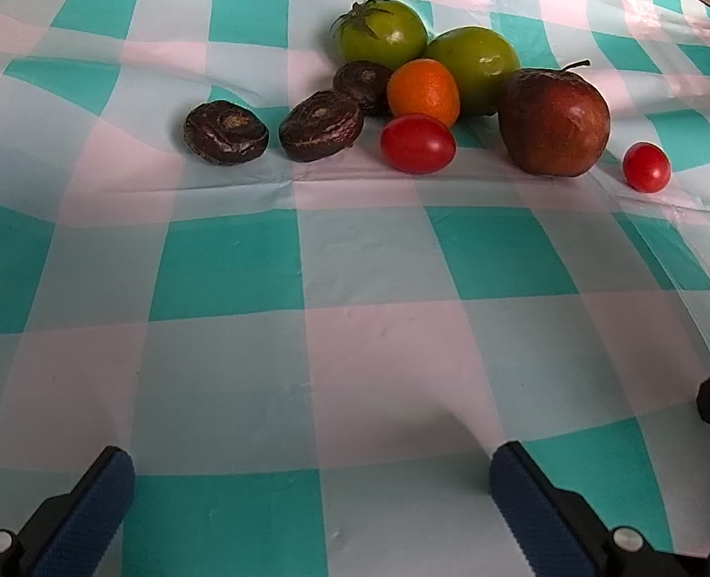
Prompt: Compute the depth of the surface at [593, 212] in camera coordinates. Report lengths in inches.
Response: 8.2

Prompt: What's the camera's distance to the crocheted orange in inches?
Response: Not visible.

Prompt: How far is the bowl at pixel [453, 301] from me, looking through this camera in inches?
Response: Not in view.

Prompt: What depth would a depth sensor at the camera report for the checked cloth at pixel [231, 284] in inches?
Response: 6.1

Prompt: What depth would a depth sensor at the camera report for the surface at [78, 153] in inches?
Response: 6.5

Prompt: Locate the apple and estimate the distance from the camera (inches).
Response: [554, 124], 7.5 inches

